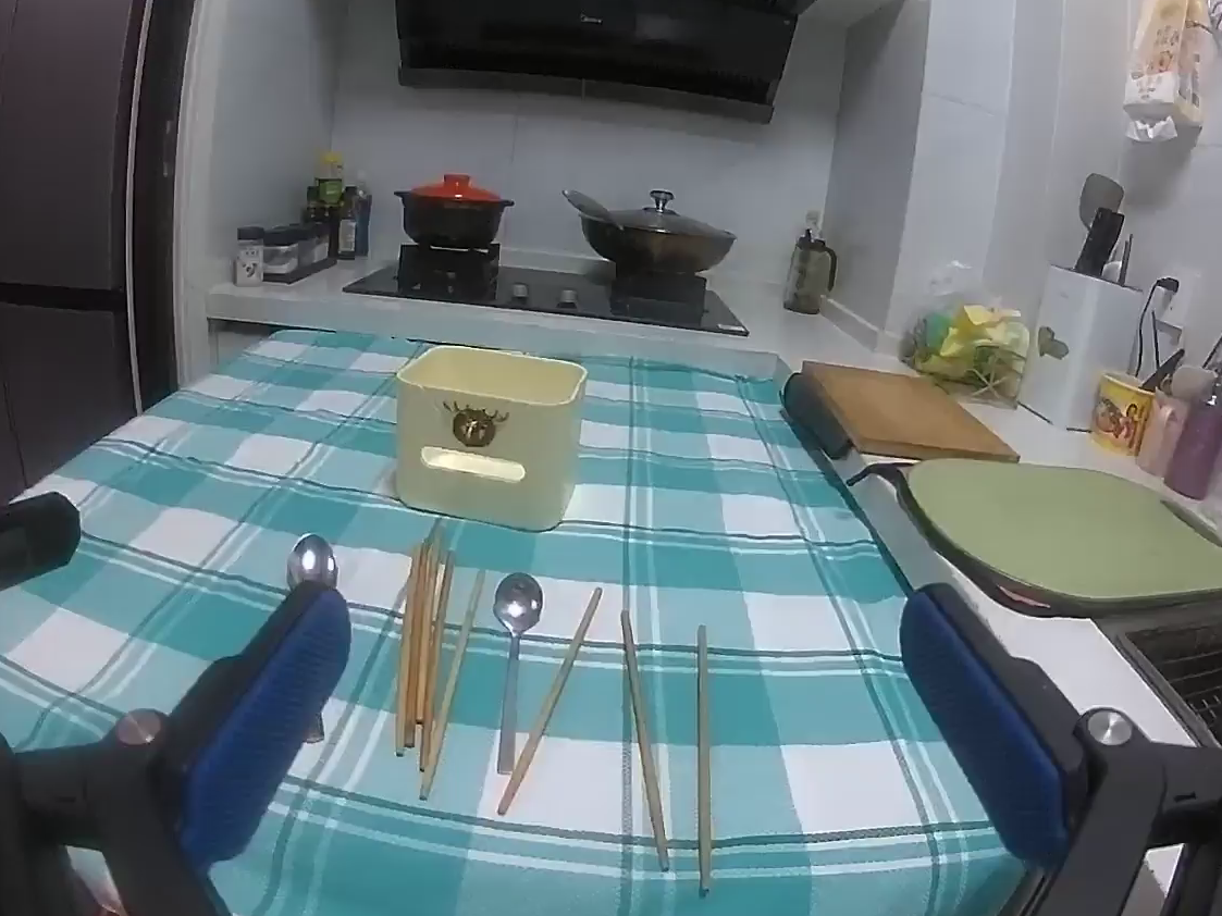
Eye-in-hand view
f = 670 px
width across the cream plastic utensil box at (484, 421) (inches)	6.4
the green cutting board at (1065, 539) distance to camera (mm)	505
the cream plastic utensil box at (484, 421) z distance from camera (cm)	55.9
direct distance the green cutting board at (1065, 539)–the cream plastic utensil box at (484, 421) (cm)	53.8
